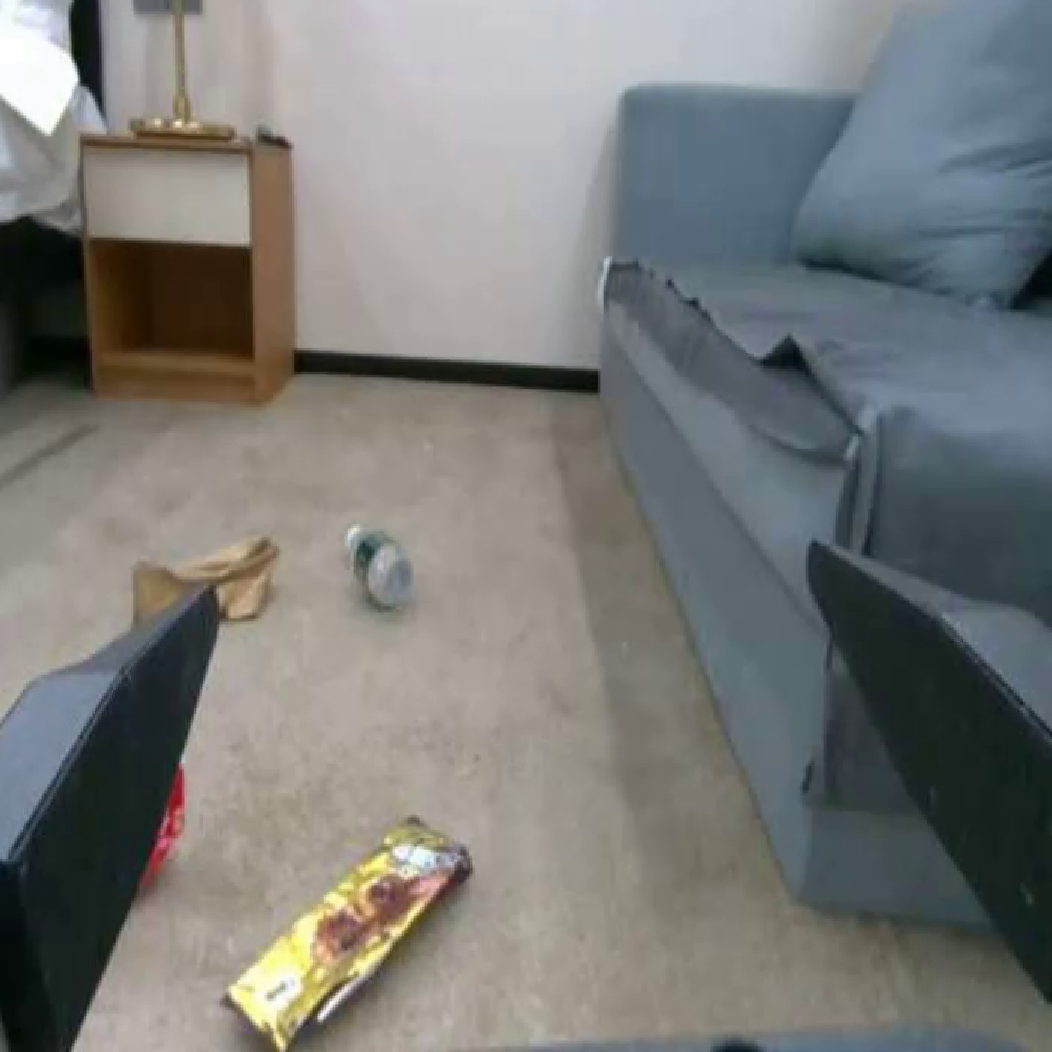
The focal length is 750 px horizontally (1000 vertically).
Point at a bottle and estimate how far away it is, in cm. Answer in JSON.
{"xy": [382, 565], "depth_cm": 91.0}
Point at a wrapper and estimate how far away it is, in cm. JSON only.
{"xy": [353, 933], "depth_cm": 51.9}
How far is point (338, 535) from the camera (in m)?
1.133
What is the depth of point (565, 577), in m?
1.054
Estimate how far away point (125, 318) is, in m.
1.792
